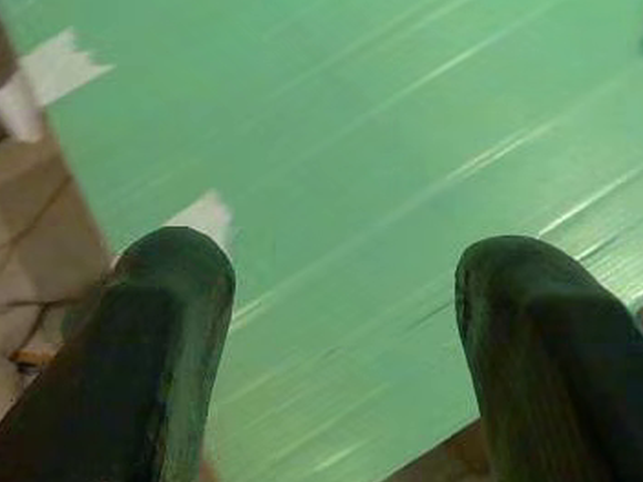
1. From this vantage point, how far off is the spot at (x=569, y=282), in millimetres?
84 millimetres
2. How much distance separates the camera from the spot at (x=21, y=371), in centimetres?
82.4 centimetres
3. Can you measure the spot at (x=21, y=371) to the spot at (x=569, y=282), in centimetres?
83.7 centimetres
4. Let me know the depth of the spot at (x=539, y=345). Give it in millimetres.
76 millimetres
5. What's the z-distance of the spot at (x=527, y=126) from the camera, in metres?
0.273 metres
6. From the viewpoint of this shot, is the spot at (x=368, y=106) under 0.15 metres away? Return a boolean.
false
